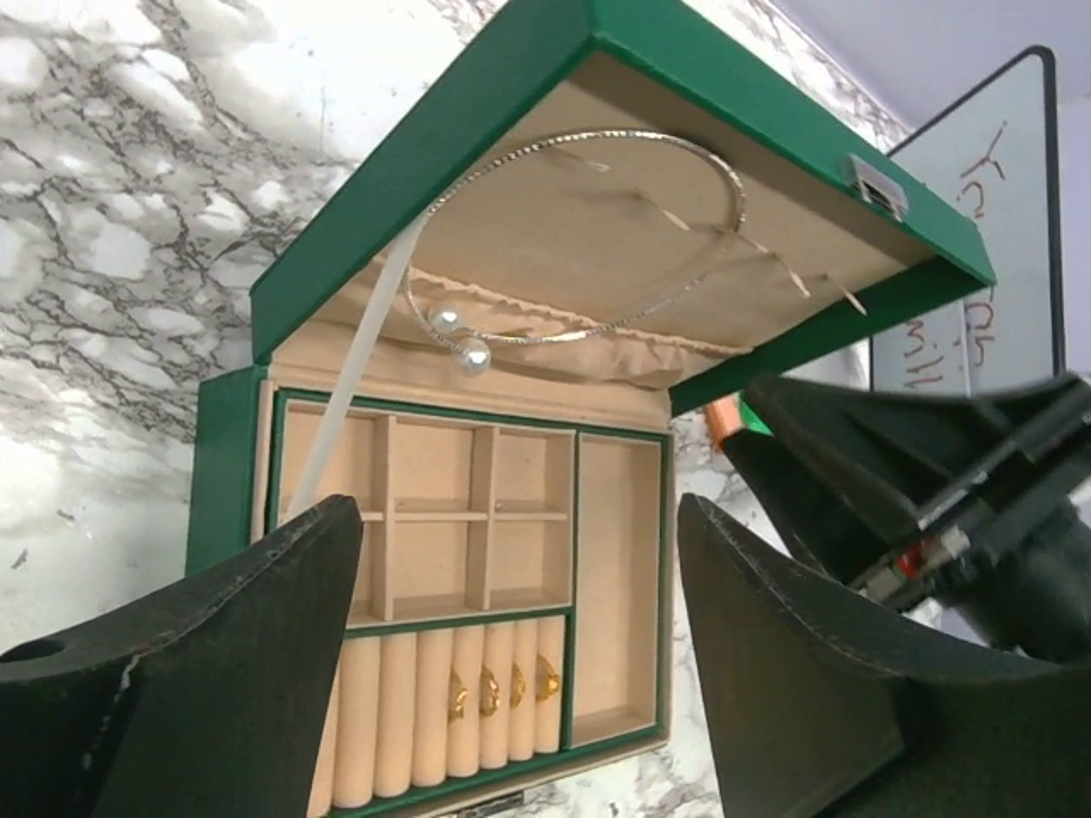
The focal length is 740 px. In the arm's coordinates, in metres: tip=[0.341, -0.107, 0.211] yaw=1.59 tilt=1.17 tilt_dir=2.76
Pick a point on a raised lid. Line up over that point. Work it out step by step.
Raised lid: at (795, 145)
Going straight down, the gripper lands at: (227, 517)
Gap right in the picture: about 0.068 m
Gap up in the picture: about 0.092 m
Picture right, in the arm's axes = (cos(yaw), sin(yaw)) = (cos(1.59), sin(1.59)) = (-0.019, 1.000)
Picture up, in the arm's axes = (-sin(yaw), cos(yaw)) = (-1.000, -0.019)
Move = gap right * picture right + gap up * picture up = 0.068 * (-0.019, 1.000) + 0.092 * (-1.000, -0.019) = (-0.093, 0.066) m
Target = tip + move = (0.341, -0.107) + (-0.093, 0.066) = (0.248, -0.041) m
Length of the move = sqrt((-0.093)^2 + 0.066^2) = 0.114 m
Lined up before moving (within 0.02 m)? 0.114 >= 0.02, so no
